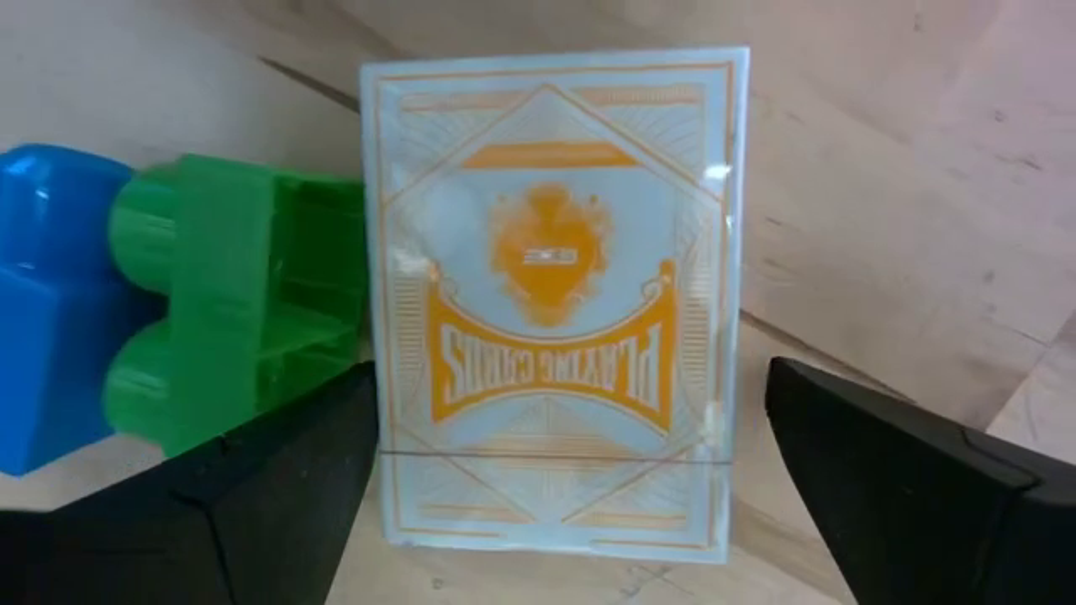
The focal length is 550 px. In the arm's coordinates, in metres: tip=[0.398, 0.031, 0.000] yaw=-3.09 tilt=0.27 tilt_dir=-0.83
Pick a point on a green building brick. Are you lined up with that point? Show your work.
Green building brick: at (229, 328)
Going straight down, the gripper lands at: (590, 392)
Gap right in the picture: about -0.057 m
Gap up in the picture: about 0.016 m
Picture right, in the arm's axes = (cos(yaw), sin(yaw)) = (cos(-3.09), sin(-3.09)) = (-0.999, -0.052)
Picture up, in the arm's axes = (-sin(yaw), cos(yaw)) = (0.052, -0.999)
Move = gap right * picture right + gap up * picture up = -0.057 * (-0.999, -0.052) + 0.016 * (0.052, -0.999) = (0.058, -0.013) m
New position = tip + move = (0.398, 0.031) + (0.058, -0.013) = (0.456, 0.018) m
Distance to move = sqrt(0.058^2 + (-0.013)^2) = 0.059 m
Lined up (within 0.02 m)? 0.059 >= 0.02, so no
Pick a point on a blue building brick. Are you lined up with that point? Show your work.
Blue building brick: at (51, 301)
Going straight down, the gripper lands at: (590, 392)
Gap right in the picture: about -0.091 m
Gap up in the picture: about 0.020 m
Picture right, in the arm's axes = (cos(yaw), sin(yaw)) = (cos(-3.09), sin(-3.09)) = (-0.999, -0.052)
Picture up, in the arm's axes = (-sin(yaw), cos(yaw)) = (0.052, -0.999)
Move = gap right * picture right + gap up * picture up = -0.091 * (-0.999, -0.052) + 0.020 * (0.052, -0.999) = (0.092, -0.015) m
New position = tip + move = (0.398, 0.031) + (0.092, -0.015) = (0.490, 0.016) m
Distance to move = sqrt(0.092^2 + (-0.015)^2) = 0.093 m
Lined up (within 0.02 m)? 0.093 >= 0.02, so no
